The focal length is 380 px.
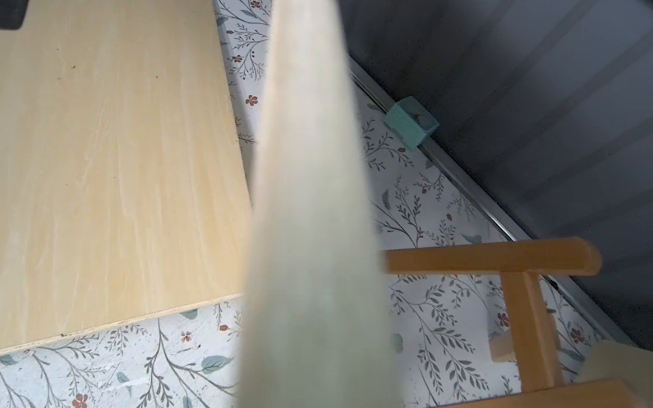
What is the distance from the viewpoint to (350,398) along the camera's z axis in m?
0.068

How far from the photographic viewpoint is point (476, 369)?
17.75 inches

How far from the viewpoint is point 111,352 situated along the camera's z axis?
1.232 ft

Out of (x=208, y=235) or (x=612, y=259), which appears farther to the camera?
(x=612, y=259)

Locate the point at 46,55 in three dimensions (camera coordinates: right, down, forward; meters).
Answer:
(-0.355, -0.176, 0.441)

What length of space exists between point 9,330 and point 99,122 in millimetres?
211

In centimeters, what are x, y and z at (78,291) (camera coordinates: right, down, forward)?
(-22.6, 7.2, 34.0)

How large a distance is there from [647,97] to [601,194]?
0.116 meters

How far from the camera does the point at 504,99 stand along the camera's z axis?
0.443 m

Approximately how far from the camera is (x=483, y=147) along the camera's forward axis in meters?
0.506

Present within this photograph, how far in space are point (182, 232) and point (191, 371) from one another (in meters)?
0.127

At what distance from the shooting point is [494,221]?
20.52 inches

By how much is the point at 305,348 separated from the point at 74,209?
39.0cm

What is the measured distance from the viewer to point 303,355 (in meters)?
0.071

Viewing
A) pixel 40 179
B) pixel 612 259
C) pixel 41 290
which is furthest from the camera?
pixel 612 259

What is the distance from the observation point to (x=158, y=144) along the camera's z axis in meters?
0.418

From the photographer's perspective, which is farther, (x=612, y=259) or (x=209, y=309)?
(x=612, y=259)

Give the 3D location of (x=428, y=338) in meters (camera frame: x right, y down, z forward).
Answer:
(0.113, 0.138, 0.451)

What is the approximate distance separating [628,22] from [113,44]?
56.3 centimetres

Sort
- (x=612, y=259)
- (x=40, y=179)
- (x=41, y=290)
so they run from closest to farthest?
(x=41, y=290) < (x=40, y=179) < (x=612, y=259)

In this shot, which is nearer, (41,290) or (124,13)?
(41,290)

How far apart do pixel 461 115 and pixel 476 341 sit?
0.258m

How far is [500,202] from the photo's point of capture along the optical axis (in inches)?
21.22
